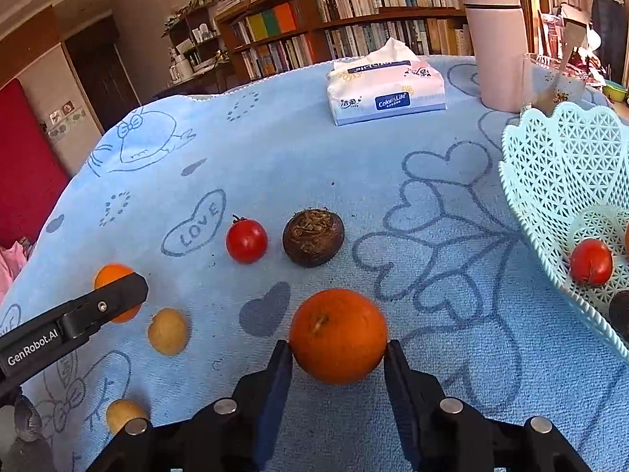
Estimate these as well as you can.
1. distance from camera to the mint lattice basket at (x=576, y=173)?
16.0 cm
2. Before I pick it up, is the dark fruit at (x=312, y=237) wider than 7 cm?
no
